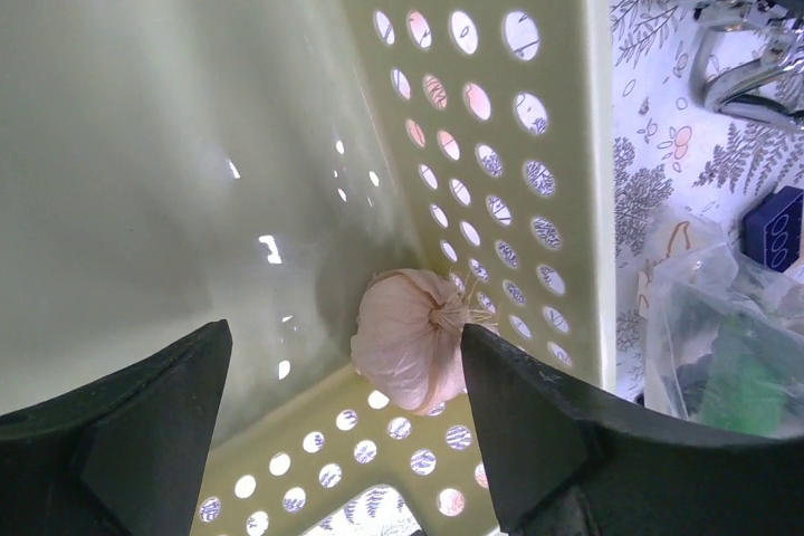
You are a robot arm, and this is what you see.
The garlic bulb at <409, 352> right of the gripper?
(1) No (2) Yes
2
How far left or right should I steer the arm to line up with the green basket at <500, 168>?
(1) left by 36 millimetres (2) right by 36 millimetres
2
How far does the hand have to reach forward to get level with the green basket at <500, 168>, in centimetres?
0.7 centimetres
